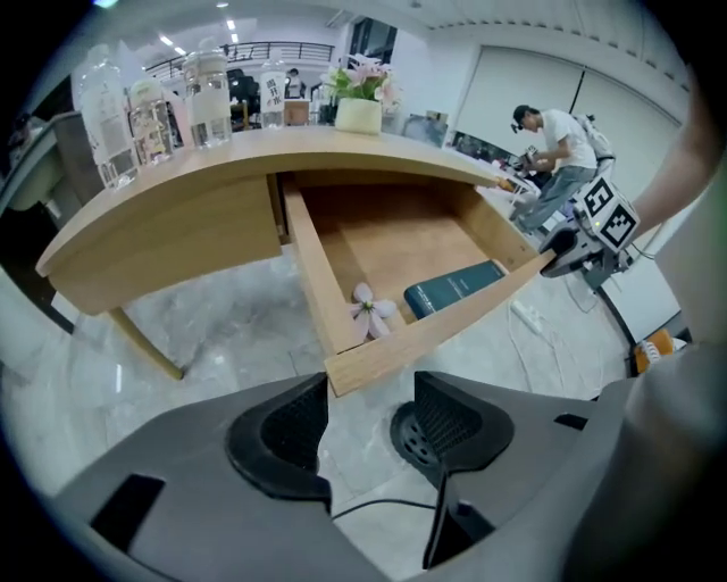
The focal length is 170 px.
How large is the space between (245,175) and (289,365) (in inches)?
17.59

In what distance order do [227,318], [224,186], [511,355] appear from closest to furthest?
1. [224,186]
2. [227,318]
3. [511,355]

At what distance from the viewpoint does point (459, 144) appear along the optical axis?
230.3cm

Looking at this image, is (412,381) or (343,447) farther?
(412,381)

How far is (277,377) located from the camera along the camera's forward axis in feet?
1.296

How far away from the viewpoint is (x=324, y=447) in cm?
31.0

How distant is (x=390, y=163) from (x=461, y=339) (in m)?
0.578

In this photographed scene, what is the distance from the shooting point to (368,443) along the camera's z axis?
12.92 inches

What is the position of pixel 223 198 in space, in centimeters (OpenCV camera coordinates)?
(-13.0, -8.2, 11.6)

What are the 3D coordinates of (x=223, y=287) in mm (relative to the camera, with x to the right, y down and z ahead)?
(-519, -9, 511)

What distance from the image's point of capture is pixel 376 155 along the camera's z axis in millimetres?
141

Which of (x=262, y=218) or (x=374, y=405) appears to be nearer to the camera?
(x=262, y=218)

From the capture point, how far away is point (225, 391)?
1.108 feet

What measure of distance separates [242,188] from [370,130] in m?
0.341

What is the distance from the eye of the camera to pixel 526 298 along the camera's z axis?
2.432 feet

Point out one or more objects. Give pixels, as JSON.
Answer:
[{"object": "potted plant", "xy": [360, 109]}]

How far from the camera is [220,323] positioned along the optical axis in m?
0.438

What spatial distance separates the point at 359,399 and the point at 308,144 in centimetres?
49.5
